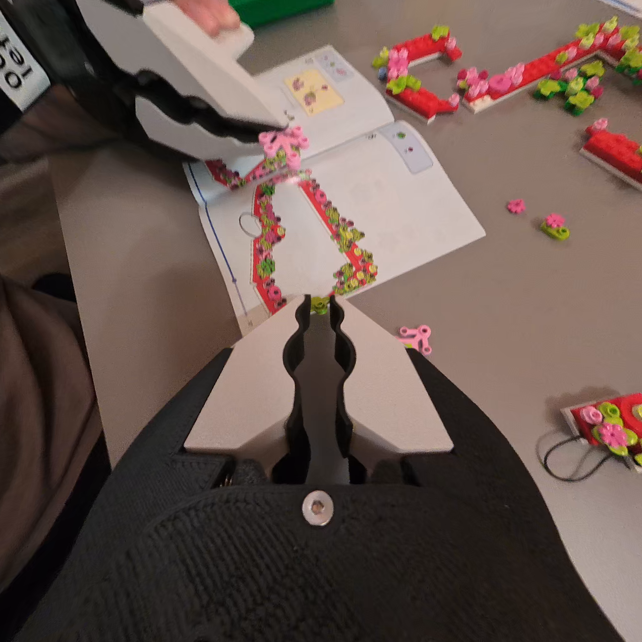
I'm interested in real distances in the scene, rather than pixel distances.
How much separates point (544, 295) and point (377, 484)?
0.17 metres

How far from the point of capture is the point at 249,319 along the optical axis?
0.565ft

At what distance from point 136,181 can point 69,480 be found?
0.882 feet

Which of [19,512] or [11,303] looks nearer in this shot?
[19,512]

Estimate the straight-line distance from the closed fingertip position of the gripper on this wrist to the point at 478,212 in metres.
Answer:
0.13

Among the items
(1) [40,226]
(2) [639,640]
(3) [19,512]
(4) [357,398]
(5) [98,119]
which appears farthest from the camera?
(1) [40,226]

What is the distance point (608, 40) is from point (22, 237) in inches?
78.47

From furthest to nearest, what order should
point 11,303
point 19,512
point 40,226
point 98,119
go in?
point 40,226
point 11,303
point 19,512
point 98,119

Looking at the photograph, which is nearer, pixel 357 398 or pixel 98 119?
pixel 357 398

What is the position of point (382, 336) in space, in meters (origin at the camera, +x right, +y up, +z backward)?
(0.023, -0.006, -0.102)

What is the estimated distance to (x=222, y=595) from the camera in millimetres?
40

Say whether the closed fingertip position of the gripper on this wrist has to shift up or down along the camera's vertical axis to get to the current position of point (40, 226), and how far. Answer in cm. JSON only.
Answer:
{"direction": "up", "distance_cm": 44.6}

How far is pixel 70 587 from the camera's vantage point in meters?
0.04

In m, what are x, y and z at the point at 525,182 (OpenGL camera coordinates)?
(0.141, 0.096, -0.186)

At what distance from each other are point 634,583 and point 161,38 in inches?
11.77

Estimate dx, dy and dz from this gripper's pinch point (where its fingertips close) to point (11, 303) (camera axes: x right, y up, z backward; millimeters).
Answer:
(-274, 2, -85)

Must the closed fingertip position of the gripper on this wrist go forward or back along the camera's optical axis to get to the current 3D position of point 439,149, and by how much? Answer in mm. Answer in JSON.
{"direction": "forward", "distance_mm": 52}

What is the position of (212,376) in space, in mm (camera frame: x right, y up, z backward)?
(-34, -17, -84)

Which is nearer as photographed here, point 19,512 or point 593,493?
point 593,493

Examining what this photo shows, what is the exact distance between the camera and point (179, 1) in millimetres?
123

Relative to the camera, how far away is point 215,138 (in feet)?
0.45

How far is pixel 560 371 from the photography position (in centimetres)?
14.4

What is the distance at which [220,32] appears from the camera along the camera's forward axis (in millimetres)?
133

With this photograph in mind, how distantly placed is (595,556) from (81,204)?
0.40m

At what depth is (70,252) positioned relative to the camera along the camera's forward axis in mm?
212

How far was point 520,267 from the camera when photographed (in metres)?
0.17

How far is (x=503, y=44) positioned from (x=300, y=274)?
27.7 centimetres
